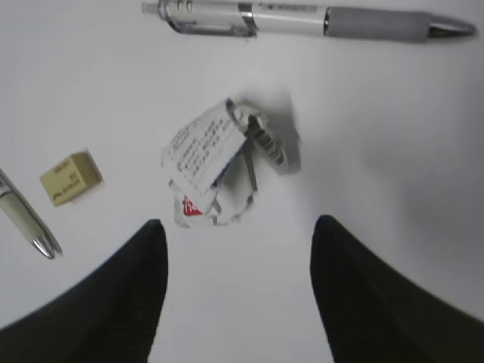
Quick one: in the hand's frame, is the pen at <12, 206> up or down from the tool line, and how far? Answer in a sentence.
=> It's 0.052 meters down in the gripper's frame.
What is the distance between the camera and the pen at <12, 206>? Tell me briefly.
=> Looks like 0.247 meters.
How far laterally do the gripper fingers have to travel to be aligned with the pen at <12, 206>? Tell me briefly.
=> 0.148 meters left, more or less.
